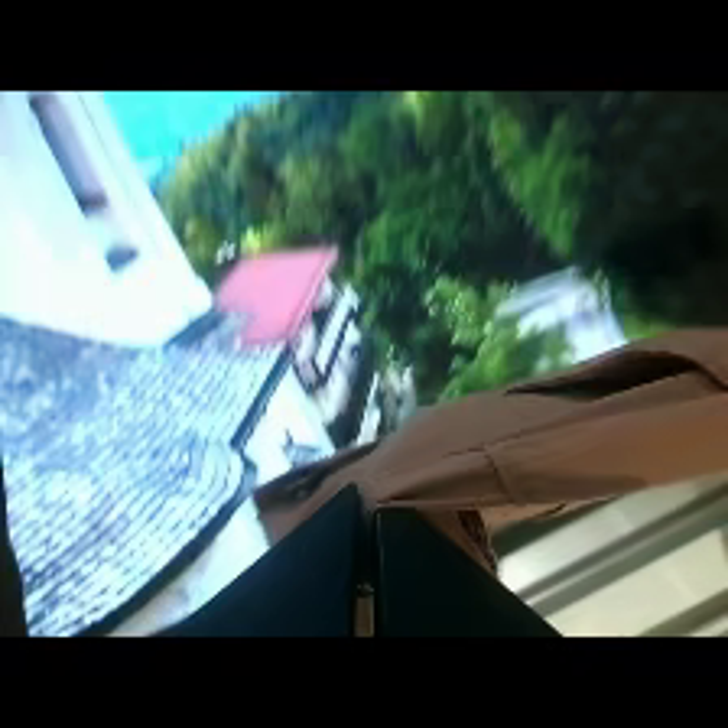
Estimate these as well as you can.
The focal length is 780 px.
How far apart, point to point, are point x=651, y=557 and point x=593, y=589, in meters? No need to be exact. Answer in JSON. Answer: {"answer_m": 0.04}
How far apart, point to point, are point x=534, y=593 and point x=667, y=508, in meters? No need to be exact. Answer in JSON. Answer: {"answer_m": 0.11}
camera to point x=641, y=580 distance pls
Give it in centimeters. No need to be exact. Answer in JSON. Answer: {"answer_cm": 52}
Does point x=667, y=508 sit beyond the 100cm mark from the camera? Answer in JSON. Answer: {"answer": false}
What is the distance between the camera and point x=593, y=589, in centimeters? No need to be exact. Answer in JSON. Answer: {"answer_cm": 52}
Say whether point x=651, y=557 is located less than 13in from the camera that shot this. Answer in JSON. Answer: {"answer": false}
